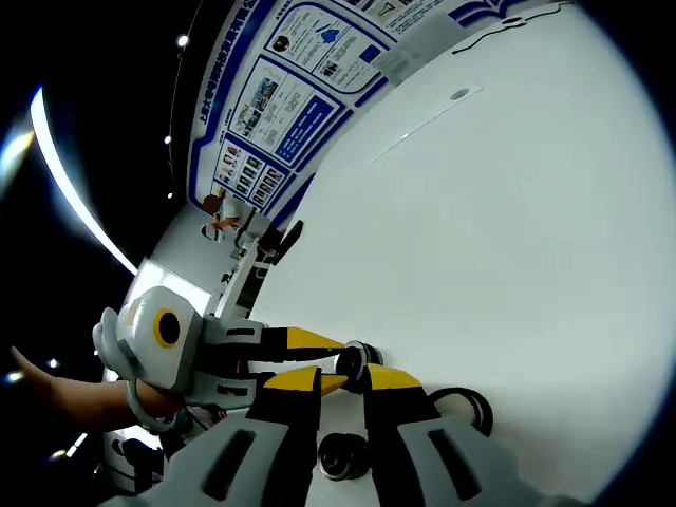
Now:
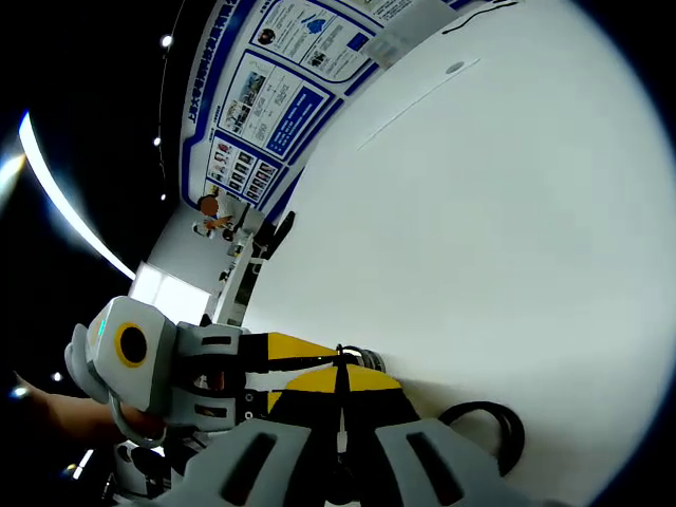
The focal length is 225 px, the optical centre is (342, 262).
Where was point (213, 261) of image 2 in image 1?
[216, 262]
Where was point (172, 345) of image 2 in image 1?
[199, 334]
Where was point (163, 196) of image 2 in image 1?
[169, 195]
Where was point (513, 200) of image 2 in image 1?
[495, 225]
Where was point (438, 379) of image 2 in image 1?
[424, 370]
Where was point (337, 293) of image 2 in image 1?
[342, 298]
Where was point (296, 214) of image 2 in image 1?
[304, 224]
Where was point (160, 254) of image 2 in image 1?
[163, 251]
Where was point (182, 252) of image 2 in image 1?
[185, 252]
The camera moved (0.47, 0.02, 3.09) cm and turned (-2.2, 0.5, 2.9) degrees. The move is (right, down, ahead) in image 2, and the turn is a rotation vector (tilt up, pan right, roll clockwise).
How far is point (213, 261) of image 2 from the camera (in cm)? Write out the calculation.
Match in image 1: (216, 262)
Lens distortion: too large to triangulate
Estimated depth ≈ 386.0 cm
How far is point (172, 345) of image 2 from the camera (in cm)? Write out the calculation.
Match in image 1: (199, 334)
Lens distortion: too large to triangulate
Estimated depth ≈ 12.5 cm
